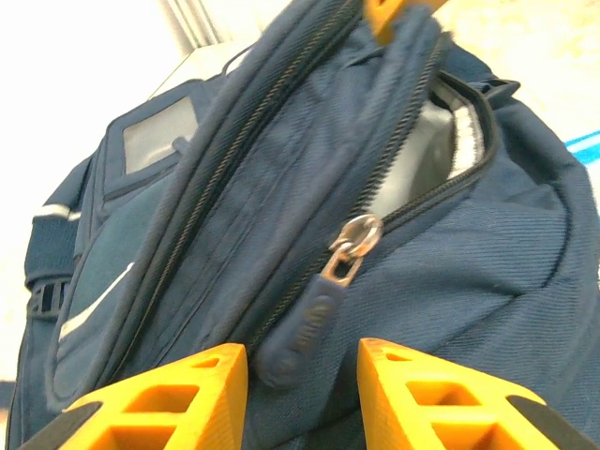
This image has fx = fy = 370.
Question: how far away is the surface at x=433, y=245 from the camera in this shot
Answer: roughly 10.0 cm

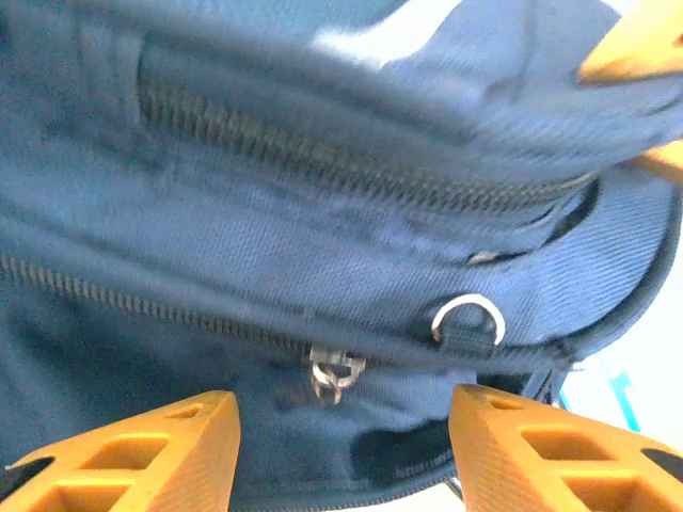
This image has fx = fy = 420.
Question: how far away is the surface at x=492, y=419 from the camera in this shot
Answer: roughly 7.3 cm

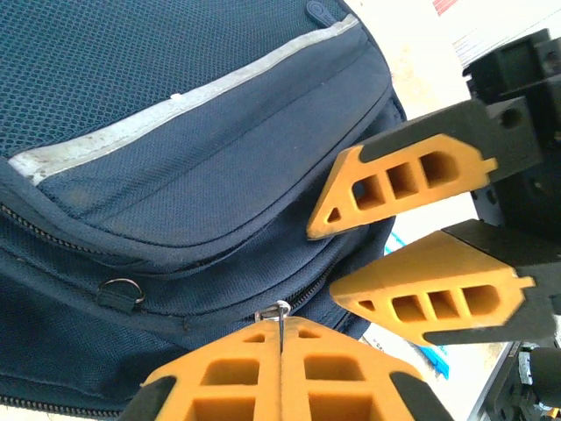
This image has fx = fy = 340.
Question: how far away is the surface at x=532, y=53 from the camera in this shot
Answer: roughly 9.1 cm

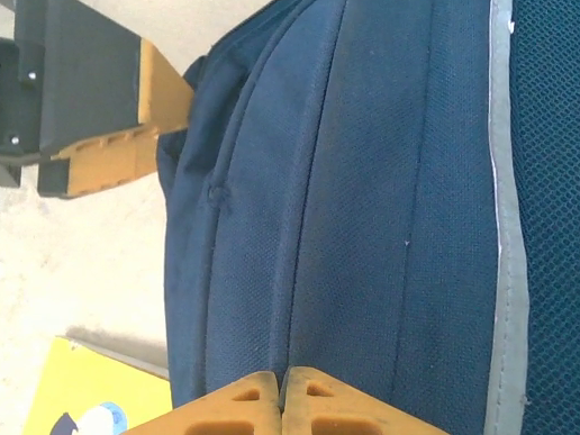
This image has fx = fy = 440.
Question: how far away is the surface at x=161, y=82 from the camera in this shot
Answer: roughly 16.8 cm

